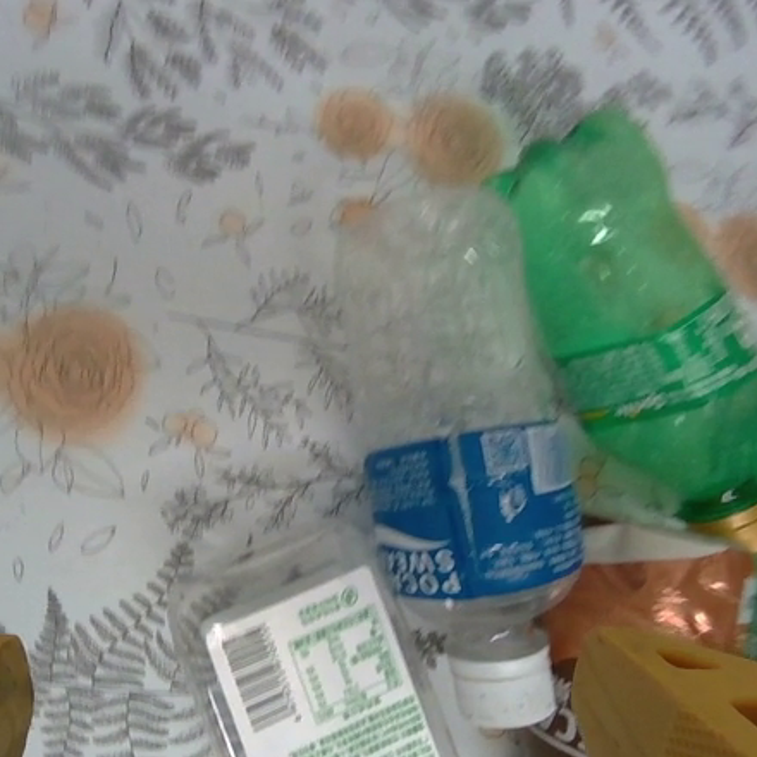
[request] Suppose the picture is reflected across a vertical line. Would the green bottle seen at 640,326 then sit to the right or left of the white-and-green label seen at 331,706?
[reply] Left.
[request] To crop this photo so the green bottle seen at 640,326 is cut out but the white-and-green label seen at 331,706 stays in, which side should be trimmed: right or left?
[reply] Right.
